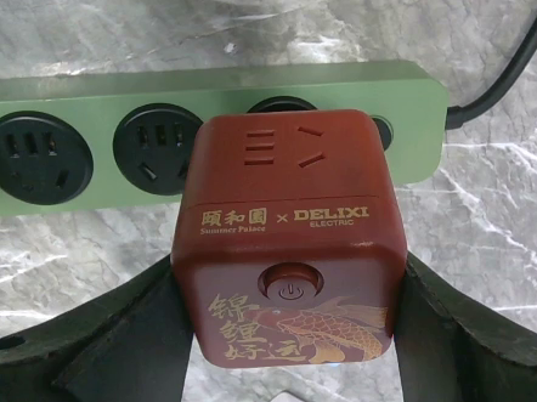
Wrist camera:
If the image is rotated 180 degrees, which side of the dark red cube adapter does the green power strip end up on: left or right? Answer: Left.
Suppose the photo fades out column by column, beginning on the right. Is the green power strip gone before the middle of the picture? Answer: Yes.
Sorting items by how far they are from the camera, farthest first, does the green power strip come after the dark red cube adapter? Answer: No.
